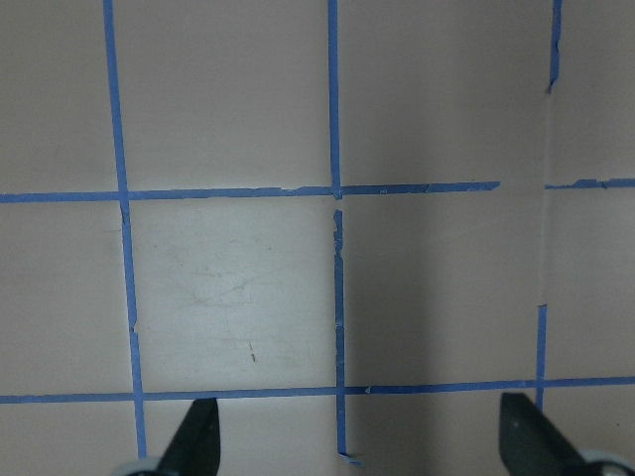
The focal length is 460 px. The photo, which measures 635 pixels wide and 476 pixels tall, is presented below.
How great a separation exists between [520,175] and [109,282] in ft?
1.597

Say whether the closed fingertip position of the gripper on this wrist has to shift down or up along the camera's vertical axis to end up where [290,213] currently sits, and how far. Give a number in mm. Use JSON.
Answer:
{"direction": "up", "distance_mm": 87}

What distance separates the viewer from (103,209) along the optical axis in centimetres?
52.0

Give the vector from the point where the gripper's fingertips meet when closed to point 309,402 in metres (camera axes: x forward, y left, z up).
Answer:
(0.395, 0.026, -0.138)

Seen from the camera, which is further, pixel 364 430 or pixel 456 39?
pixel 364 430

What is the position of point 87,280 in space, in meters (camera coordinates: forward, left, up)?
(0.530, 0.268, -0.046)

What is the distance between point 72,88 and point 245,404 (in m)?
0.409

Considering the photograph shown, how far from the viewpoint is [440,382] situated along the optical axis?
55.5 centimetres

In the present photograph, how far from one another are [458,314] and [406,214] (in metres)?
0.136

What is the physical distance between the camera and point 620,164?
525 millimetres

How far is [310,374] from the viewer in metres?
0.551

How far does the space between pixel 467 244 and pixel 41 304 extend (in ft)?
1.640

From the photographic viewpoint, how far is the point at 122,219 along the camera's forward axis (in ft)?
1.714

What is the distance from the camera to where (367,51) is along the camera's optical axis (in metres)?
0.503

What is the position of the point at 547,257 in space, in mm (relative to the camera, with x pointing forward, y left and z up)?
(538, -265, -20)

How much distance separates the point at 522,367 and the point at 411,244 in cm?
20.4

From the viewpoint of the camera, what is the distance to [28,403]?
54.9 centimetres

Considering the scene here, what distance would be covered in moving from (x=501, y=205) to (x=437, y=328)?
0.162m

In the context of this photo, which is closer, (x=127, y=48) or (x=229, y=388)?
(x=127, y=48)

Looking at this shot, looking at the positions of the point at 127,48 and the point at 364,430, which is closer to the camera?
the point at 127,48

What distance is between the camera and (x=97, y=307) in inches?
21.06

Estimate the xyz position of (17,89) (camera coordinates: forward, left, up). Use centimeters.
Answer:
(50.2, 33.2, 16.5)

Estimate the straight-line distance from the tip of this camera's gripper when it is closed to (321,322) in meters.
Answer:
0.385

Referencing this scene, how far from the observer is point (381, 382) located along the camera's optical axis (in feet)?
1.816

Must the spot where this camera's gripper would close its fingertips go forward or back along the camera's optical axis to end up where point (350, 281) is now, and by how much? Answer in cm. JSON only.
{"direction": "forward", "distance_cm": 37.7}
